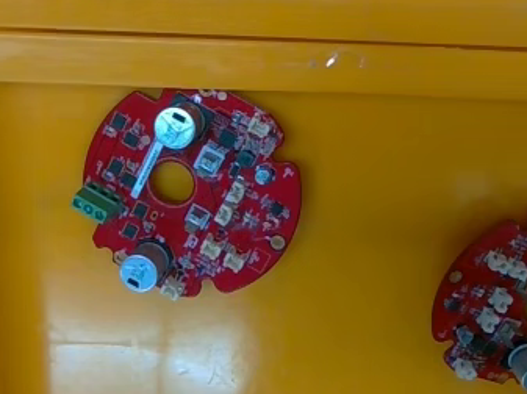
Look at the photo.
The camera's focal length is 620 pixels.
breadth of the circuit board at <241, 211> (centimetres):
9.1
lens-to-circuit board at <241, 211> distance (centimetres):
25.4
